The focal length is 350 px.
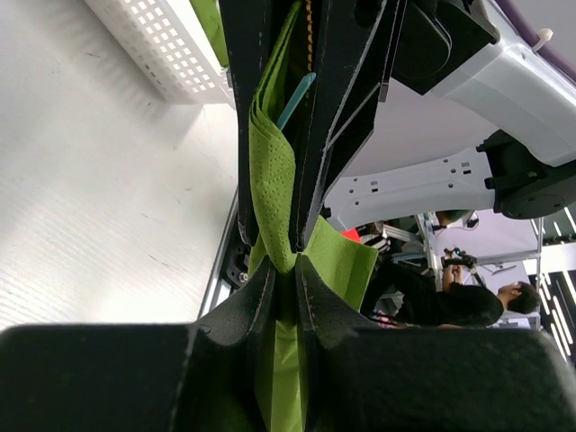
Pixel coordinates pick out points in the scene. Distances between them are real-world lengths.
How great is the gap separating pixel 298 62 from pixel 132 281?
30.7 cm

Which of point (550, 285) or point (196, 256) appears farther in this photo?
point (550, 285)

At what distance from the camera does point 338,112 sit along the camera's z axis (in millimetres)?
120

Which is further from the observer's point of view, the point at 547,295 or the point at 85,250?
the point at 547,295

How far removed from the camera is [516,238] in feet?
12.297

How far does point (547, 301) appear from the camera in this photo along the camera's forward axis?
3.702m

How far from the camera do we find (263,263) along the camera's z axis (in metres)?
0.131

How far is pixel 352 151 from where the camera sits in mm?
165

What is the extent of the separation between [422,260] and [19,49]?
3.883 meters

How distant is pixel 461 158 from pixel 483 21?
20.0 cm

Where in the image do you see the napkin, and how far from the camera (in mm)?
(270, 171), 114 mm

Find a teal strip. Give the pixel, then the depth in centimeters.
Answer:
(298, 97), 11.8 centimeters

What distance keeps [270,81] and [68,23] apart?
0.341m

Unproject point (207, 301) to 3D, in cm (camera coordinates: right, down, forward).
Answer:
(-10.5, 10.1, 44.9)

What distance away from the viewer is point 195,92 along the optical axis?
0.411 metres

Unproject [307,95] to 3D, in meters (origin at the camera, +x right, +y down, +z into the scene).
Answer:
(0.006, -0.043, 0.121)

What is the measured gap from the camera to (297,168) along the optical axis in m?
0.122

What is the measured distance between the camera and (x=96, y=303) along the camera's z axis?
31.7 centimetres

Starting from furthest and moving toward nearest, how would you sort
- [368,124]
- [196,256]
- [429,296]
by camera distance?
[429,296] → [196,256] → [368,124]
